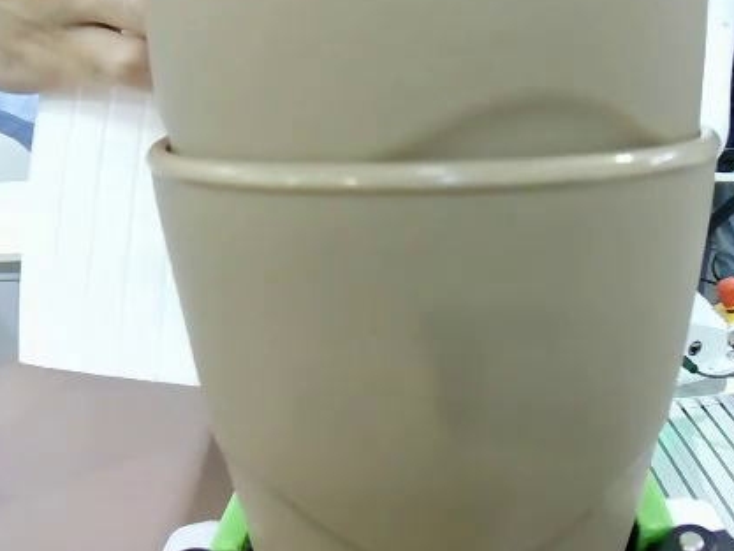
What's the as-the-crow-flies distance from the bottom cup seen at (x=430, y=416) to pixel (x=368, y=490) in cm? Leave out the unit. 1.5
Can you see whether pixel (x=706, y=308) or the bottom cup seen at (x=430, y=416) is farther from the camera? pixel (x=706, y=308)
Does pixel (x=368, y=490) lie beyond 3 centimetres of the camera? Yes
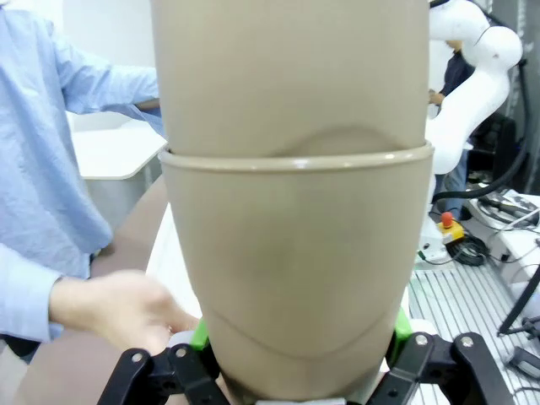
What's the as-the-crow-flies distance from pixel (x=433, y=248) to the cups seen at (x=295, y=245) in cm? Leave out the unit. 89.6
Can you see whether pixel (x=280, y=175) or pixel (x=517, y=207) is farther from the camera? pixel (x=517, y=207)
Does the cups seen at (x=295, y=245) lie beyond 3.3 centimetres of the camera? Yes
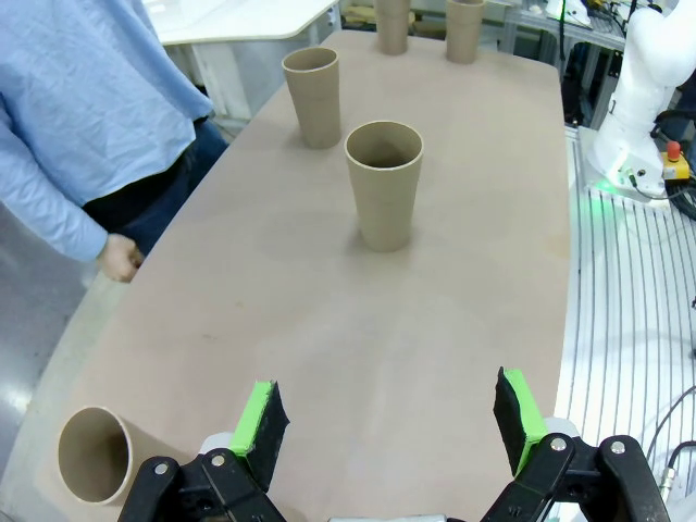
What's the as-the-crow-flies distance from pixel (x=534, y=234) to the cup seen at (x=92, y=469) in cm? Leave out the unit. 61.5
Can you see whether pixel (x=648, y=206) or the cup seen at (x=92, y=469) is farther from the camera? pixel (x=648, y=206)
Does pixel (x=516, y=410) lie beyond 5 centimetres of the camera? Yes
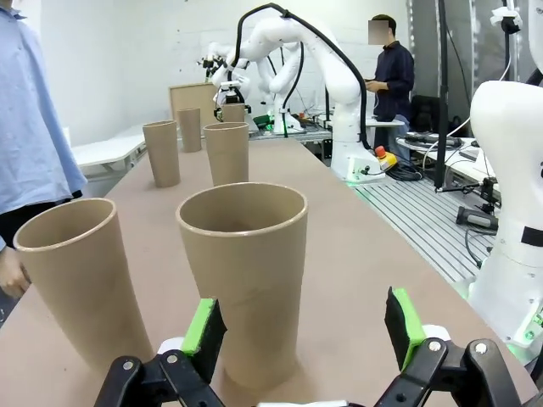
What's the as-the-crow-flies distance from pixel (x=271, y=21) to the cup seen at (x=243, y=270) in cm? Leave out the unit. 116.0
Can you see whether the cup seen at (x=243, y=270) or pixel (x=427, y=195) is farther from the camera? pixel (x=427, y=195)
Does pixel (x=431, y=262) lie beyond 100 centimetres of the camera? No
